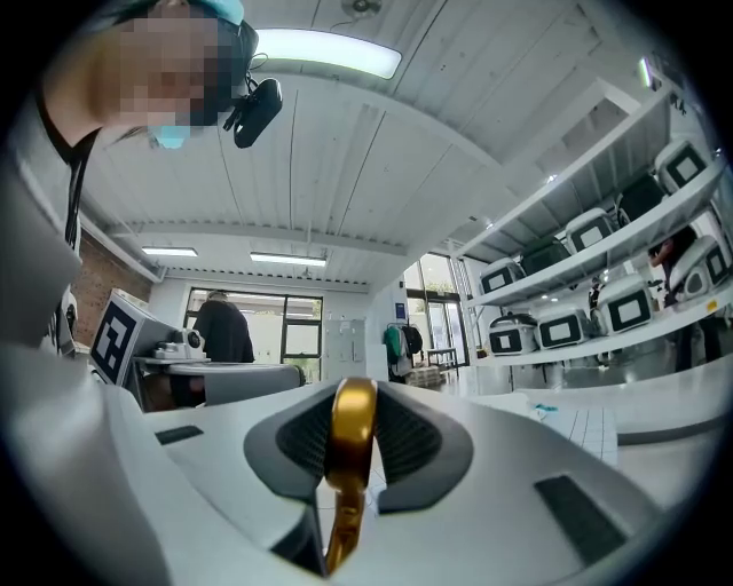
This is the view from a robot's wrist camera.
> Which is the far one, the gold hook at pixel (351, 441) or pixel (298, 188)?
pixel (298, 188)
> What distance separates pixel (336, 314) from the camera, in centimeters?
approx. 375.5 cm
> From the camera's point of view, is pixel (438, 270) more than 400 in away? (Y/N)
N
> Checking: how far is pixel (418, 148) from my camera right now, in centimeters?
approx. 130.1 cm
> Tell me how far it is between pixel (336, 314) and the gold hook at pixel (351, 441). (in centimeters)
approx. 376.6 cm
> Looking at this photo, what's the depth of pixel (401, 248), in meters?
approx. 2.828 m
